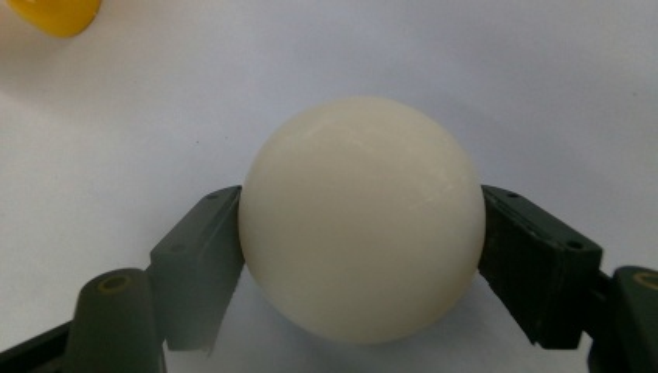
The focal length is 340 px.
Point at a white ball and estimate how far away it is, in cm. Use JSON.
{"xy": [362, 202], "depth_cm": 7.2}
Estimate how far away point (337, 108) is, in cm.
7.7
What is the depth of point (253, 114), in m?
0.12
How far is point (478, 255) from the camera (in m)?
0.08
